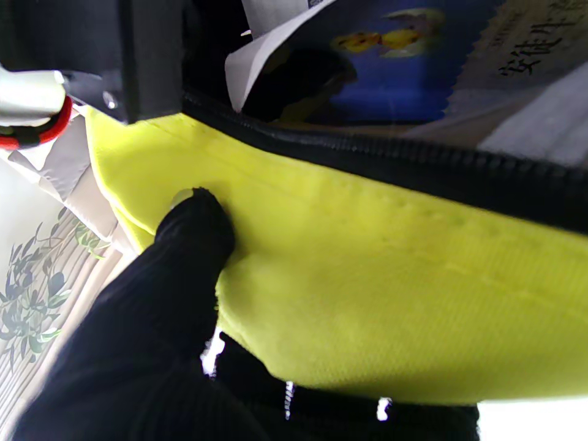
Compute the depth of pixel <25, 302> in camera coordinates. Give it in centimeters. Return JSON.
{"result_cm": 64.7}
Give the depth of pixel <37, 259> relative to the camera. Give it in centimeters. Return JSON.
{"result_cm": 66.9}
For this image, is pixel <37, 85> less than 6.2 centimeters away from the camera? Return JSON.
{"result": false}
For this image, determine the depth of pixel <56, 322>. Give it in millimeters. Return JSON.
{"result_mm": 619}
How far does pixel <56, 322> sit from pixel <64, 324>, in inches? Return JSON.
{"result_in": 1.0}
